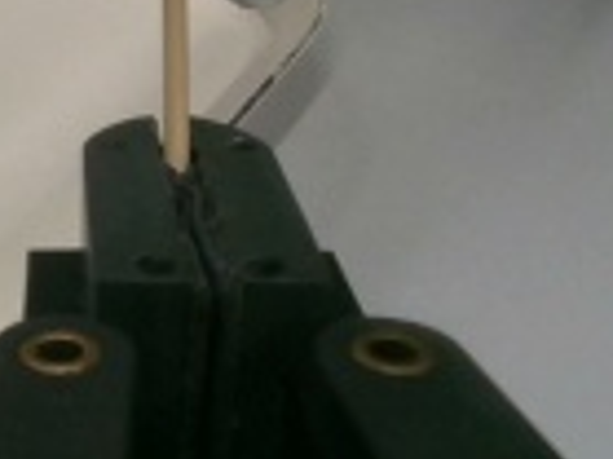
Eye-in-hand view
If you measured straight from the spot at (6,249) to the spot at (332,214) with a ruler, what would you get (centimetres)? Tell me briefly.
approx 7.0 cm
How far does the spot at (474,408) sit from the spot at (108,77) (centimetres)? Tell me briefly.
Approximately 16.3 cm.
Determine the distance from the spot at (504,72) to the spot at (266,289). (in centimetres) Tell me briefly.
Around 19.0 cm.
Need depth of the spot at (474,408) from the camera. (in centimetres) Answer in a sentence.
That's 7.0 cm.
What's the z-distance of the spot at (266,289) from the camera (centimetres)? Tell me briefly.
8.0 cm from the camera.
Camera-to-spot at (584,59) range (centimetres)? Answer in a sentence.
That's 26.8 cm.
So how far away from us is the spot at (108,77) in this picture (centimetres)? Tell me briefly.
Looks like 21.6 cm.
